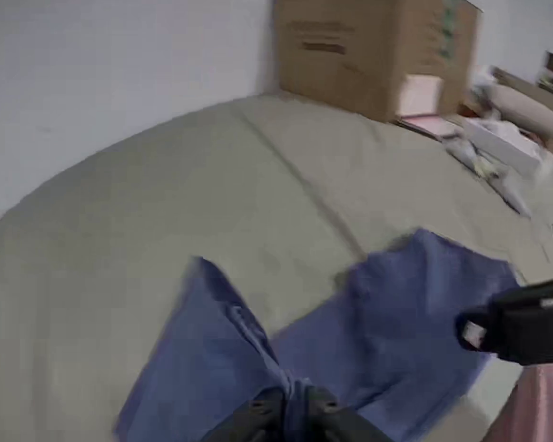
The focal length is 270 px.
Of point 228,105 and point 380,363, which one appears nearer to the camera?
point 380,363

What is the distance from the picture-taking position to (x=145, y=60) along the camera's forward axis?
0.80 meters

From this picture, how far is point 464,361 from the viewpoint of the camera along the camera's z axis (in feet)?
0.66

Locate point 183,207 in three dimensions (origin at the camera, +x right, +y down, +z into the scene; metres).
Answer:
(-0.165, -0.028, 0.468)

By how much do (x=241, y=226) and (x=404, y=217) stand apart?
9.98 inches

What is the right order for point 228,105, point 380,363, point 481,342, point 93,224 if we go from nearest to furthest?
point 481,342 → point 380,363 → point 93,224 → point 228,105

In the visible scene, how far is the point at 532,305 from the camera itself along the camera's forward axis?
0.426ft

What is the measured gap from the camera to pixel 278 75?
3.632ft

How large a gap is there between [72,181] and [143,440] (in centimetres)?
79.8

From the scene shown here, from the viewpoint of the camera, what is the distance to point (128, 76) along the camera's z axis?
0.80 metres

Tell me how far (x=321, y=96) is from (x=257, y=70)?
32.4 centimetres

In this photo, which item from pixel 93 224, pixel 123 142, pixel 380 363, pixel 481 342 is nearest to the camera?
pixel 481 342

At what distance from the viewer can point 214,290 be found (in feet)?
1.02

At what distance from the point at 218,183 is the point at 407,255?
1.187 feet

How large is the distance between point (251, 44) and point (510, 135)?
0.97m

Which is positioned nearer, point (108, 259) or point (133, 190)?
point (108, 259)

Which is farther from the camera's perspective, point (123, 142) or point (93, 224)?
point (123, 142)

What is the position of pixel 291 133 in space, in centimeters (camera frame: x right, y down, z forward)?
(3.7, -22.9, 68.8)

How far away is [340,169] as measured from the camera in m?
0.52

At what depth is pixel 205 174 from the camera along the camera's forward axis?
0.55 meters

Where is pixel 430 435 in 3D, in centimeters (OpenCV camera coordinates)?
(13.9, 18.5, 16.1)

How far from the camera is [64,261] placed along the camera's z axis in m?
0.41

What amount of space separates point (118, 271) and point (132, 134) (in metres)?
0.74
